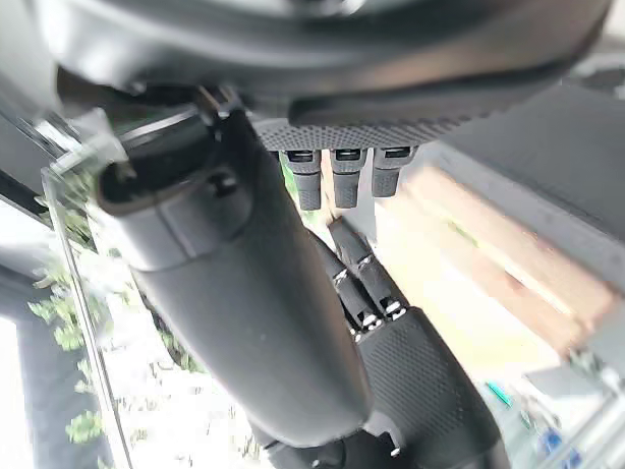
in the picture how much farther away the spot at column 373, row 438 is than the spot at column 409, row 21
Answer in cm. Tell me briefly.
Roughly 15.5 cm.
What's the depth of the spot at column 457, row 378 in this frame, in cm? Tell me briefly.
Roughly 19.1 cm.
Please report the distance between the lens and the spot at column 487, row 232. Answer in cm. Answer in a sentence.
That's 51.7 cm.
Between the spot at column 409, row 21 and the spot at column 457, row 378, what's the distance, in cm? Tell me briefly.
Approximately 20.7 cm.
